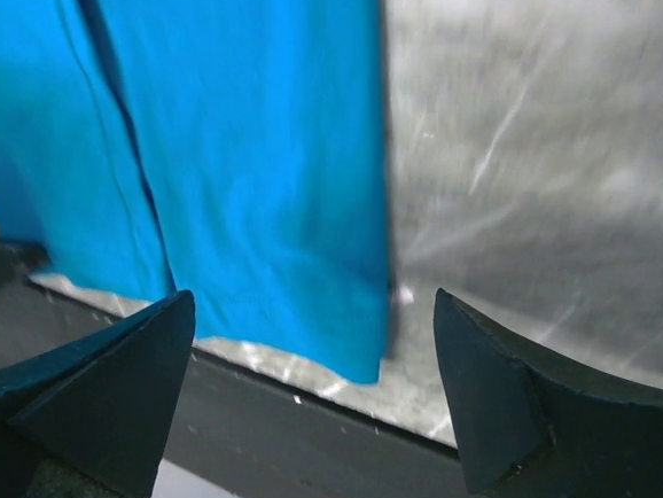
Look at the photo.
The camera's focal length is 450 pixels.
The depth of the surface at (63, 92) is 19.7 cm.
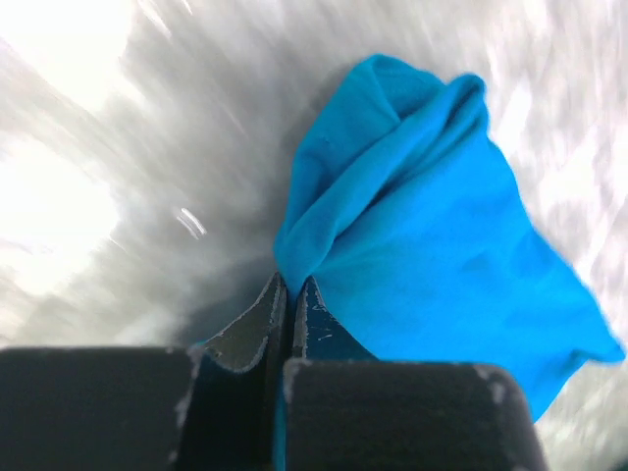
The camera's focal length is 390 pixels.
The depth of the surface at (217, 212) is 16.1 cm.
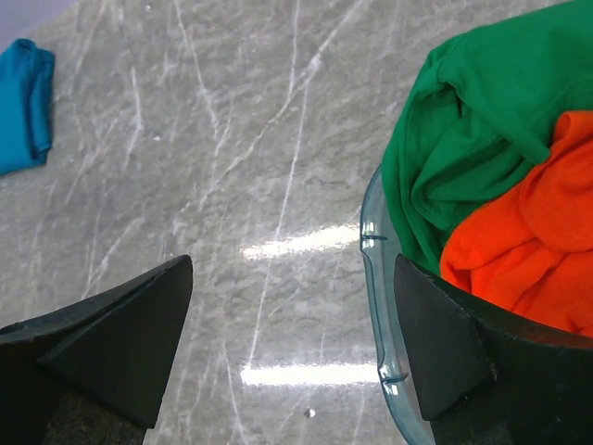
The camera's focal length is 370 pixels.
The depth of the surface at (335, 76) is 38.3 cm.
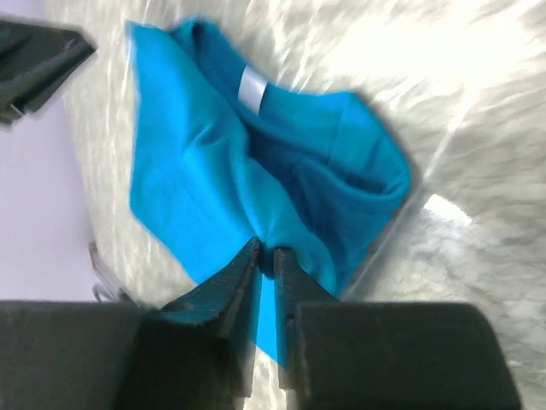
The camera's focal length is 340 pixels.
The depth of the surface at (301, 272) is 10.0 cm.
